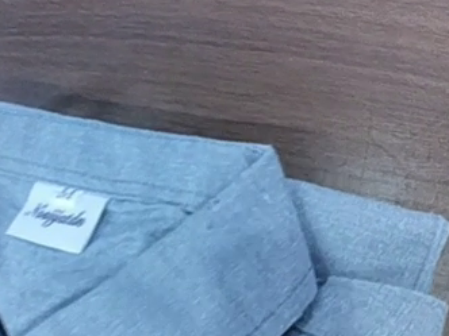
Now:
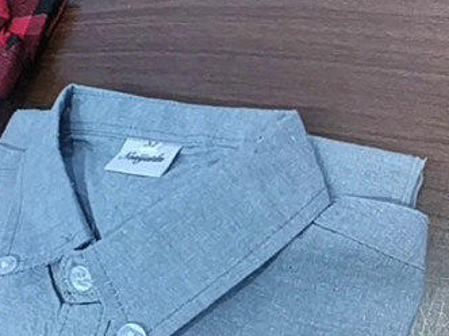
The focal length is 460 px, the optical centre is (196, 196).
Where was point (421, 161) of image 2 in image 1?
[447, 225]
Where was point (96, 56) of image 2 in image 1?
[2, 41]
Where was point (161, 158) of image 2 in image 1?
[81, 219]
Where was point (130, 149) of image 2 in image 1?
[39, 199]
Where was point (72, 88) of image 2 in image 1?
out of view
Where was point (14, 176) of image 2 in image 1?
out of view
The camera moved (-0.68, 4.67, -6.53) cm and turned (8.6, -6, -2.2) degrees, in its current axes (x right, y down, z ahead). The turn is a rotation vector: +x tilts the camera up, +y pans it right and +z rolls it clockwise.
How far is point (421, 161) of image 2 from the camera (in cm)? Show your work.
Match in image 1: (447, 225)
Lens distortion: too large to triangulate
Depth: about 18.2 cm
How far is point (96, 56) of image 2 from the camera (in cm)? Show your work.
Match in image 1: (2, 41)
Lens distortion: too large to triangulate
Depth: about 30.4 cm
